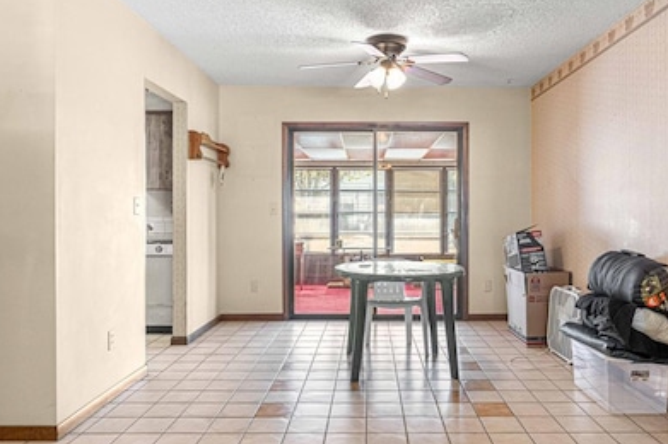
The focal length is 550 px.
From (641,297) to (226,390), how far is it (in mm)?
2662

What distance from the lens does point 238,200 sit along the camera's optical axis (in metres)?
6.04

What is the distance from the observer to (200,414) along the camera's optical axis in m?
3.29

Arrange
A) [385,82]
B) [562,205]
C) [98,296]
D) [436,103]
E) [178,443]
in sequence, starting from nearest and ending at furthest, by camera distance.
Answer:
[178,443]
[98,296]
[385,82]
[562,205]
[436,103]

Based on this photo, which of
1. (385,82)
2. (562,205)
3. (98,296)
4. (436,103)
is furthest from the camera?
(436,103)

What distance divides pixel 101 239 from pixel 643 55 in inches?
143

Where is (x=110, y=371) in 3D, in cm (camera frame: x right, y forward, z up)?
(-138, 356, -93)

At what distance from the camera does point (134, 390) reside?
3756 millimetres

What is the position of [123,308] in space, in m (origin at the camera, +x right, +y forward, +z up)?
(-1.37, 3.74, -0.57)

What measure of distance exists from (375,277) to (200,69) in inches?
115

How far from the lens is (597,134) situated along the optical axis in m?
4.15

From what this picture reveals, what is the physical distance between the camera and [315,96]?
5956 mm

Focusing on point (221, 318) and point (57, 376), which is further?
point (221, 318)

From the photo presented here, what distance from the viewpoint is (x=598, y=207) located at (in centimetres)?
415

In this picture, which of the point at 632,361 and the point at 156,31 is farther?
the point at 156,31

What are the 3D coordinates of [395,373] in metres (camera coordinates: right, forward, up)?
(0.46, 4.00, -1.10)

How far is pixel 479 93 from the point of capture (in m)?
5.87

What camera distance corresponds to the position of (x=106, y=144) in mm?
3502

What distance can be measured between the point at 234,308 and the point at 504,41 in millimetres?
3854

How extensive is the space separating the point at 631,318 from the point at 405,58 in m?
2.51

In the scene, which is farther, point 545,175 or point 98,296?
point 545,175

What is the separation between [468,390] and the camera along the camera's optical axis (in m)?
3.56

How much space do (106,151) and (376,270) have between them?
189cm
